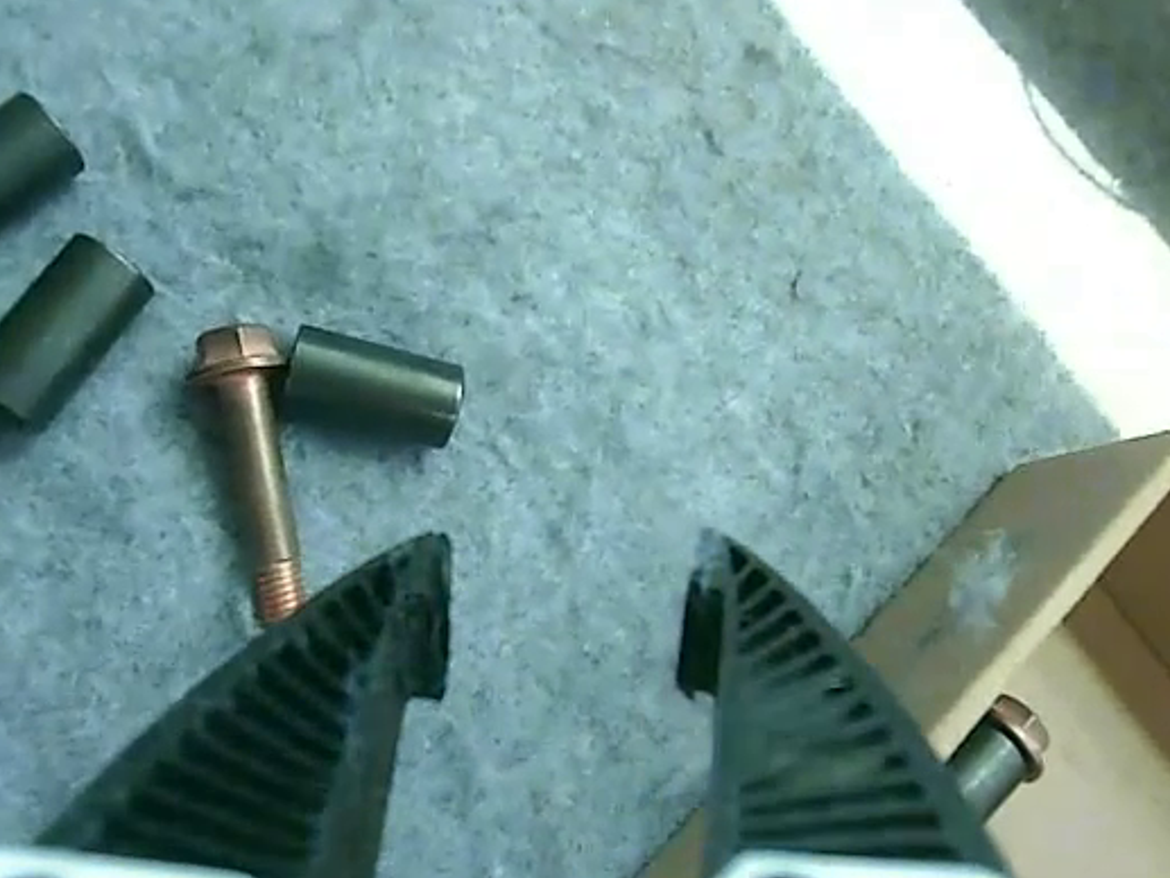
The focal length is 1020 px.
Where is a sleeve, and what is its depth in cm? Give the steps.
Location: (374, 385)
Opposite edges: (287, 369), (458, 412)
Size in the image = sqrt((458 - 287)^2 + (412 - 369)^2) = 176 px
True size ≈ 3.4 cm
Distance from the camera = focal length * true size / size in the image = 1020 * 3.4 / 176 = 19.7 cm
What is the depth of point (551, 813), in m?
0.20
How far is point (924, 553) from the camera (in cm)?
24.7
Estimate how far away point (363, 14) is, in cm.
23.4
